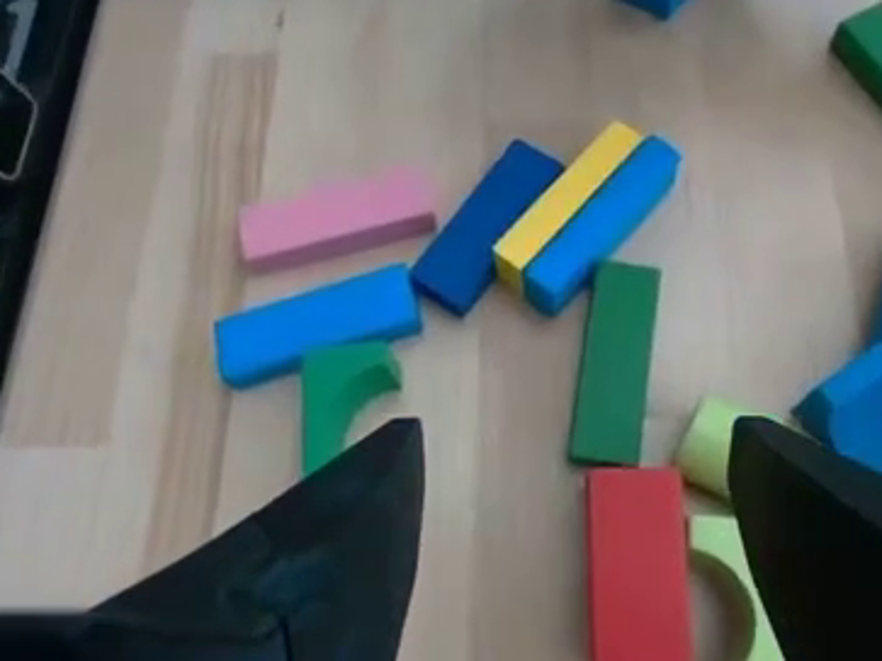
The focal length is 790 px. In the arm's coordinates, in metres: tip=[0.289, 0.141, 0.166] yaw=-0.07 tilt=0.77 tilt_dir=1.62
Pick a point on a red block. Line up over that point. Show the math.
Red block: at (637, 547)
Where the gripper would land: (593, 573)
Error right in the picture ≈ 0.014 m
Error up in the picture ≈ 0.007 m
Picture right, in the arm's axes = (cos(yaw), sin(yaw)) = (cos(-0.07), sin(-0.07)) = (0.998, -0.070)
Picture up, in the arm's axes = (-sin(yaw), cos(yaw)) = (0.070, 0.998)
Move = error right · picture right + error up · picture up = 0.014 · (0.998, -0.070) + 0.007 · (0.070, 0.998) = (0.014, 0.006) m
Goal = tip + move = (0.289, 0.141) + (0.014, 0.006) = (0.303, 0.147) m
Length of the move = √(0.014² + 0.006²) = 0.015 m
Lined up to begin with (within 0.02 m)? 0.015 < 0.02, so yes
